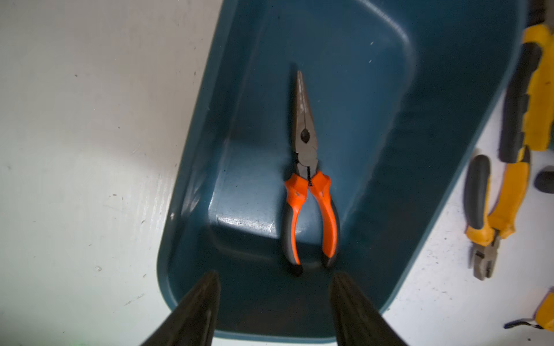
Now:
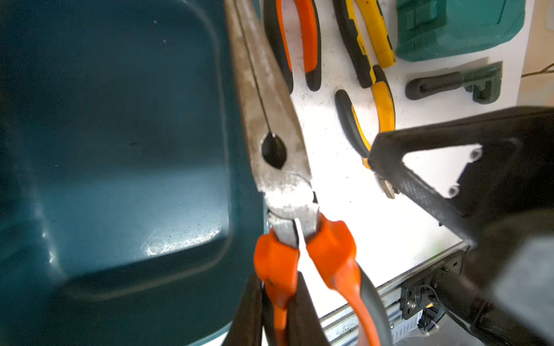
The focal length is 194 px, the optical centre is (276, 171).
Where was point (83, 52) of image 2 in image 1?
[313, 49]
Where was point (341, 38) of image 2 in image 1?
[505, 107]
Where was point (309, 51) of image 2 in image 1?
hidden
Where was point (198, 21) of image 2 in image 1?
[402, 52]
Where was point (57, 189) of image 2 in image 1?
[242, 149]
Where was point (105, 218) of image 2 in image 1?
[259, 188]
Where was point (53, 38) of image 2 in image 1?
[299, 31]
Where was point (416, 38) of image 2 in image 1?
out of view
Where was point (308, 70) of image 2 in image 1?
hidden
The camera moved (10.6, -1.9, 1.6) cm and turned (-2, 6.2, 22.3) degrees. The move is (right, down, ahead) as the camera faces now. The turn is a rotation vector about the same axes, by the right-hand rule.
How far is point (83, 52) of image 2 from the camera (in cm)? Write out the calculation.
In image 1: (313, 49)
Lens distortion: small, but non-square pixels can throw off triangulation
Estimated depth ≈ 13.0 cm
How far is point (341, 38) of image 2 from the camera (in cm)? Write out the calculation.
In image 1: (505, 107)
Lens distortion: small, but non-square pixels can throw off triangulation
Estimated depth ≈ 21.4 cm
